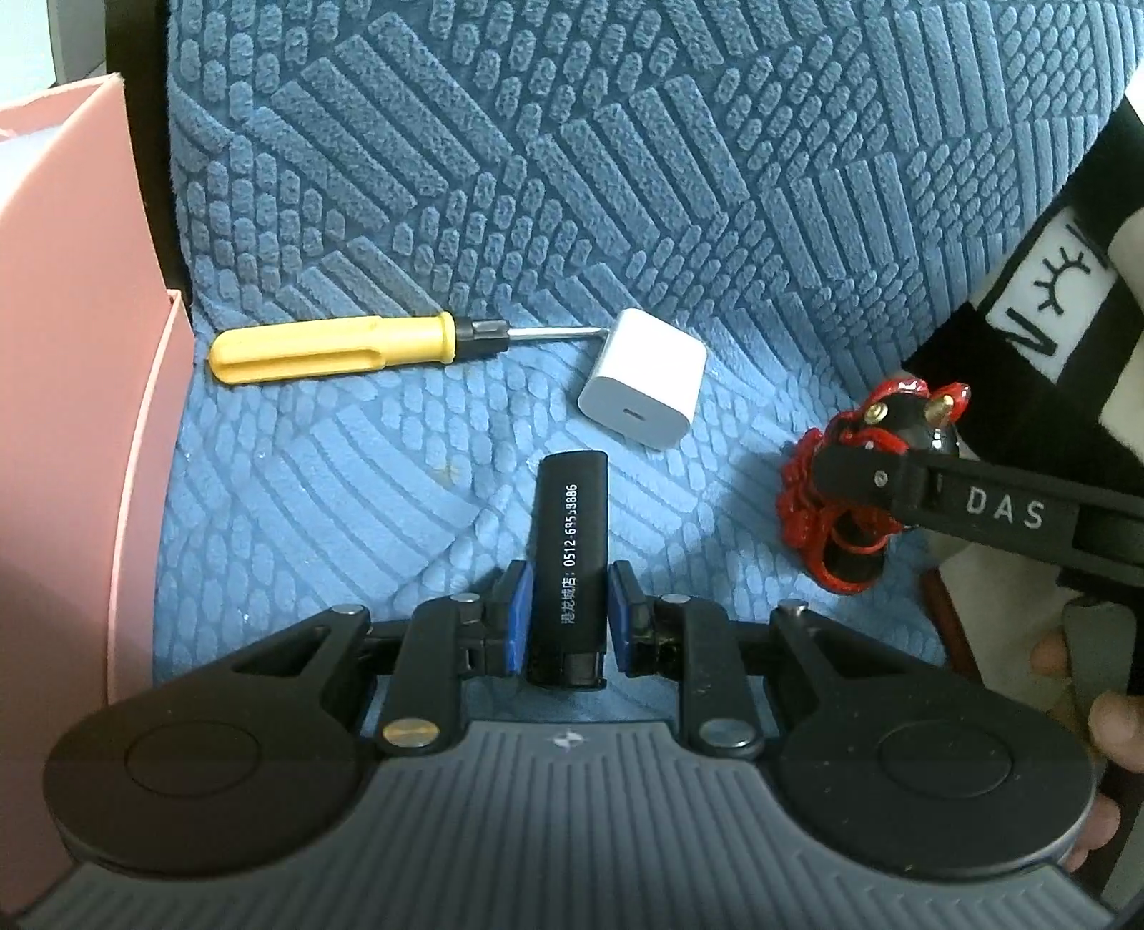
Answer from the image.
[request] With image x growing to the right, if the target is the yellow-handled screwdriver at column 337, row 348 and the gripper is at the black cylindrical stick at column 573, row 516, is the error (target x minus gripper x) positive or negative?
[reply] Negative.
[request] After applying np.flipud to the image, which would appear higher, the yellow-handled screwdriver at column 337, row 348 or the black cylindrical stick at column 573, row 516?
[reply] The black cylindrical stick.
